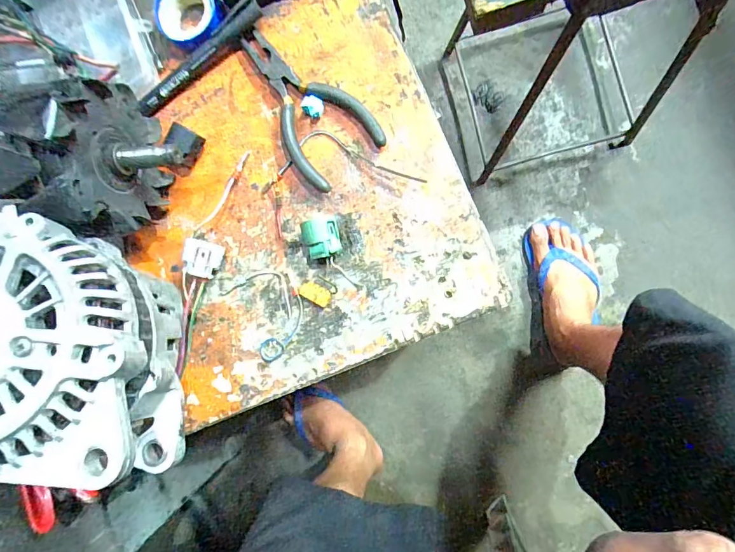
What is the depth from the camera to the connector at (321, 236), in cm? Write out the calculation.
Opposite edges: (316, 217), (325, 259)
Physical size parallel to the image plane ≈ 3.1 cm
Size in the image = √((325 - 316)² + (259 - 217)²) = 43 px
Focal length ≈ 420 px
Depth = focal length · physical size / size in the image = 420 · 3.1 / 43 = 30.3 cm
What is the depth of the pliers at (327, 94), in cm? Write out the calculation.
Opposite edges: (255, 28), (328, 192)
Physical size parallel to the image plane ≈ 13.6 cm
Size in the image = √((328 - 255)² + (192 - 28)²) = 180 px
Depth = focal length · physical size / size in the image = 420 · 13.6 / 180 = 31.7 cm
